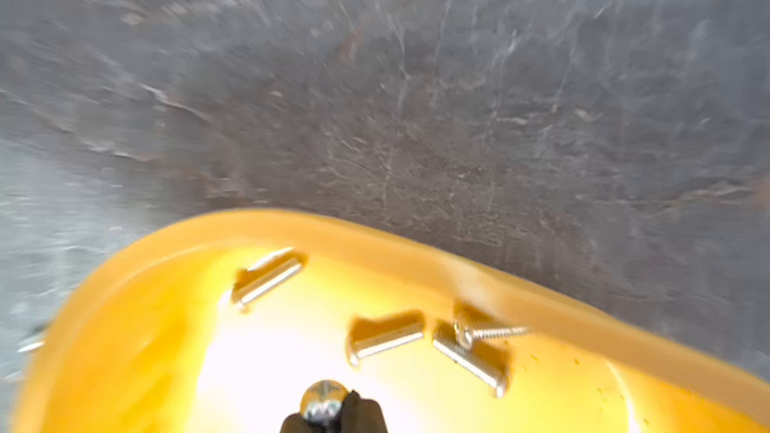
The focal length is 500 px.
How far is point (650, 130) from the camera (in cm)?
14.0
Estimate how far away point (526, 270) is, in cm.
14.7
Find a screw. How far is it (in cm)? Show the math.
Location: (376, 336)
Endpoints: (345, 349), (422, 313)
Apparent size = sqrt((422 - 345)^2 + (349 - 313)^2) = 85 px
True size: about 2.6 cm
Depth = focal length * true size / apparent size = 500 * 2.6 / 85 = 15.3 cm
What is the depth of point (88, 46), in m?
0.160
